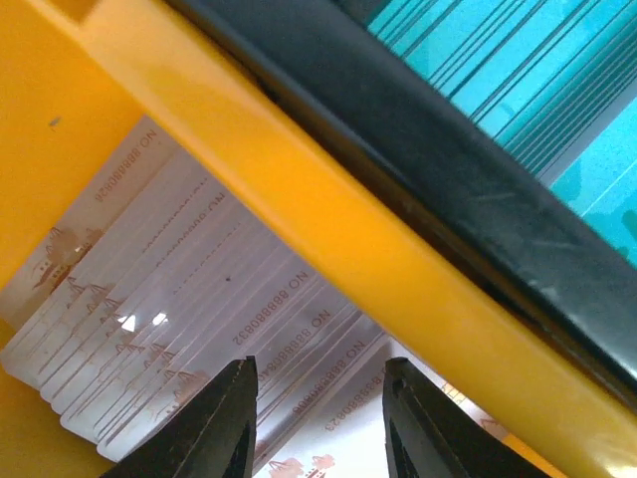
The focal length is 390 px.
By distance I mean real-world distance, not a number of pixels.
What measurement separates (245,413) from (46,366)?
0.066 metres

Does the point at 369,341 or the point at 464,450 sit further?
the point at 369,341

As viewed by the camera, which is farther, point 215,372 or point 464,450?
point 215,372

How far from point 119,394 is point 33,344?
3.0cm

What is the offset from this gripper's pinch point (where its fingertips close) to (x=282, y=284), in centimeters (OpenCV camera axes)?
(-1.0, -2.3, 0.9)

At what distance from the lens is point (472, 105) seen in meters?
0.111

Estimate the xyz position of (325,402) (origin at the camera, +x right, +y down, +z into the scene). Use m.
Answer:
(0.002, 0.042, 0.102)

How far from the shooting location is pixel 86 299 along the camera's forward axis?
0.112 metres

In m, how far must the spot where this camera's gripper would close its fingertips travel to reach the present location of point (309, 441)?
0.021

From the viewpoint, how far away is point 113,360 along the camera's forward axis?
4.36 inches

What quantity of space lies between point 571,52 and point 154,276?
0.436ft

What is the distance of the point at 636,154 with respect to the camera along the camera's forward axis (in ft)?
0.359

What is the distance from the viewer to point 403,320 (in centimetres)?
4.7

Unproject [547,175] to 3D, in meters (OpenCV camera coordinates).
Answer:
(0.066, -0.019, 0.111)

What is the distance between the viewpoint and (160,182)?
0.111m

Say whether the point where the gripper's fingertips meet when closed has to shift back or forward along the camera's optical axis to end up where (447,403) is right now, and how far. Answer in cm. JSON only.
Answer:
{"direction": "back", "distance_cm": 2.7}

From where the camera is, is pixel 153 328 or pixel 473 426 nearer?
pixel 473 426

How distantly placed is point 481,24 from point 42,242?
14.4 cm

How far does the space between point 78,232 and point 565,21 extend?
0.153 metres

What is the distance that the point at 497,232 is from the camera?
0.144 ft

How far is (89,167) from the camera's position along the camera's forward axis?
4.45 inches

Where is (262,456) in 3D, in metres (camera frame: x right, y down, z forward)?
(-0.015, 0.057, 0.104)

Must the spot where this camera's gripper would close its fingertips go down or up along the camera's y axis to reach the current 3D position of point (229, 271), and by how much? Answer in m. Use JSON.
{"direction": "up", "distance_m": 0.027}

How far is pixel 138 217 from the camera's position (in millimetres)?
112

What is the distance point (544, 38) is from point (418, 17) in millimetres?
36
